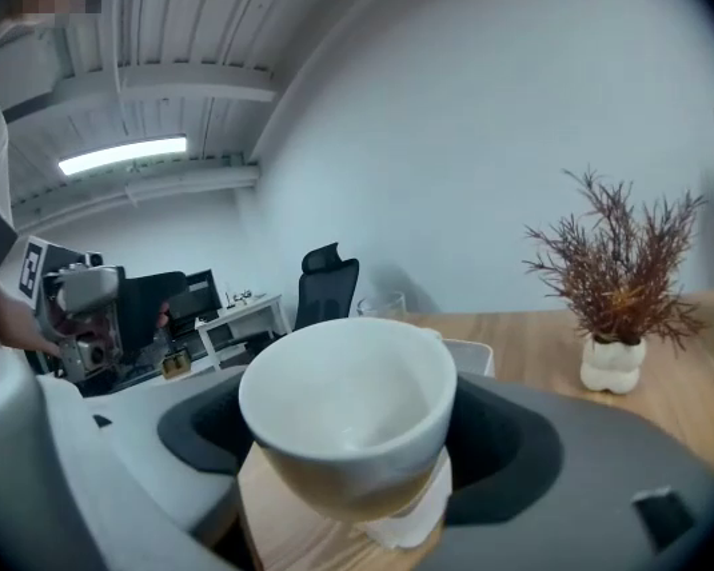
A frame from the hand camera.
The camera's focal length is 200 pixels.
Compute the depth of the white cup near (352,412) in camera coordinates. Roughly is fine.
0.1 meters

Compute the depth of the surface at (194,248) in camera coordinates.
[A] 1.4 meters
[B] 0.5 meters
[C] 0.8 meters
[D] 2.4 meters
D

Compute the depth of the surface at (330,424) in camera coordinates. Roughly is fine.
0.1 meters

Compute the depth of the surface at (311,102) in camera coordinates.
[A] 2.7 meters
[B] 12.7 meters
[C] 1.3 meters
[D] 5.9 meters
C

